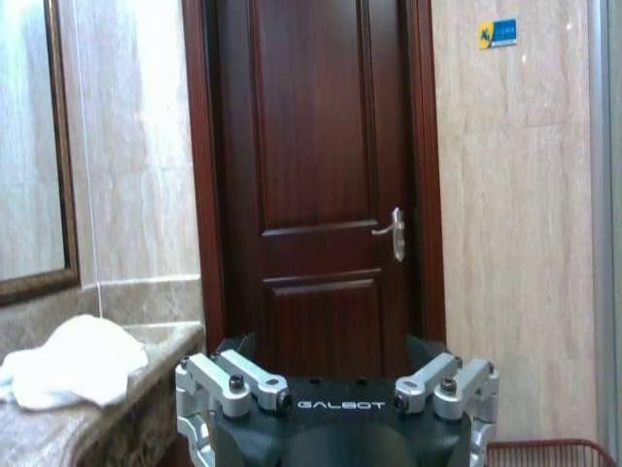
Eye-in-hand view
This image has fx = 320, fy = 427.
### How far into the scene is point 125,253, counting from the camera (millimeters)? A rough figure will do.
1093

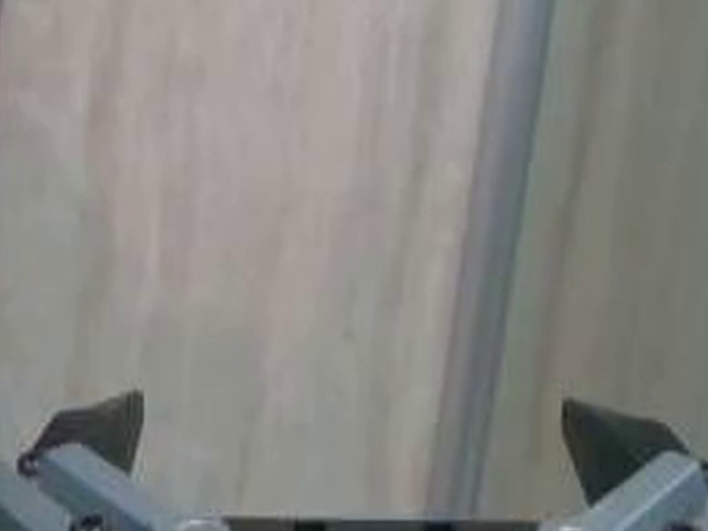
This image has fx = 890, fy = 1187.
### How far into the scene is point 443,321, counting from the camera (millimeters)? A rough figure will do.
913

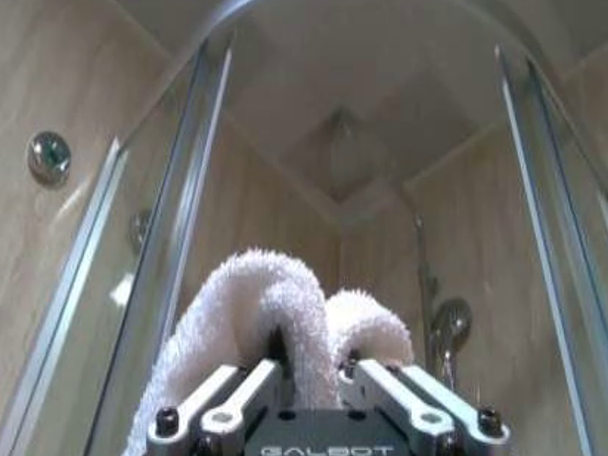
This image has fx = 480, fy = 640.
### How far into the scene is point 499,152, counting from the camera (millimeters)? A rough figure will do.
1454

